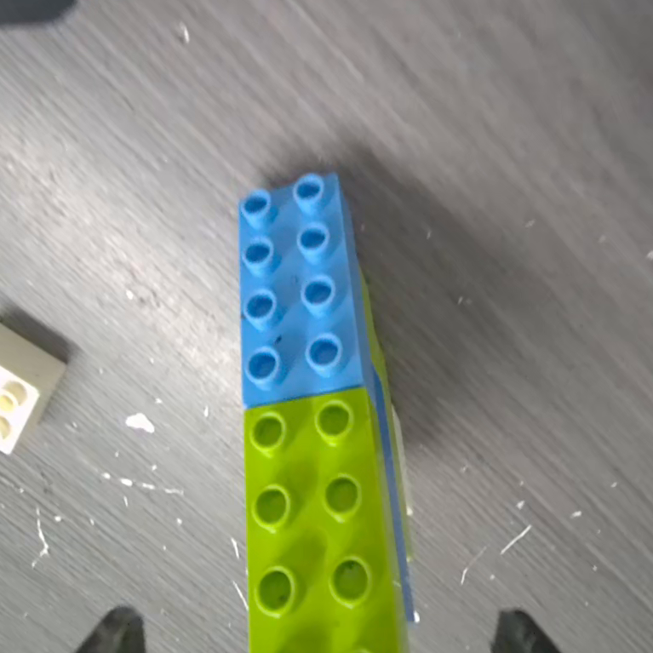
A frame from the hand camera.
* **width across the blue brick located at (300, 284) (centimetres):** 3.1
* **camera depth of the green brick located at (322, 565) (centimetres):** 11.7
